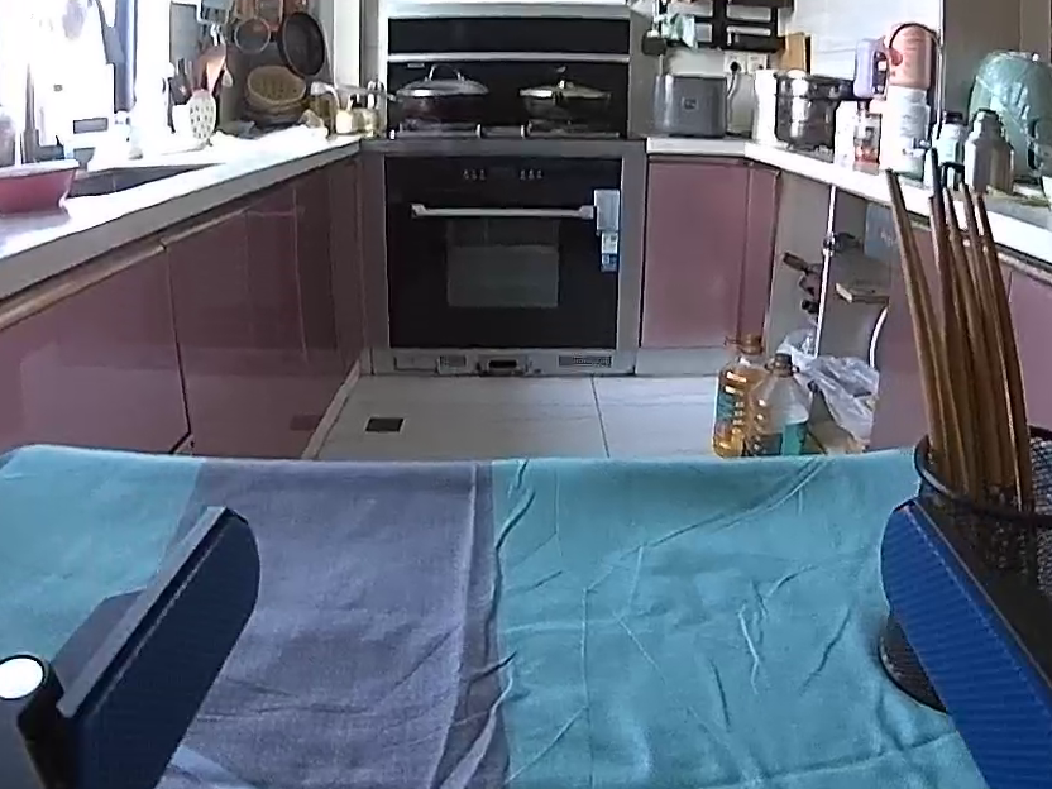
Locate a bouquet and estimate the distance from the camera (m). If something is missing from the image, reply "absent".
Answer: absent
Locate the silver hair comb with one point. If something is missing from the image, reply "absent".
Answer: absent
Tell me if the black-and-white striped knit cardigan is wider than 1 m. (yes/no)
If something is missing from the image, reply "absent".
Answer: absent
